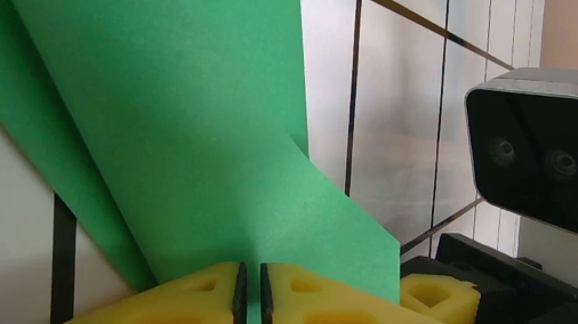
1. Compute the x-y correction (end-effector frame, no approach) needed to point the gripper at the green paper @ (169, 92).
0.014 m left, 0.044 m up
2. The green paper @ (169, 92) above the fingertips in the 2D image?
yes
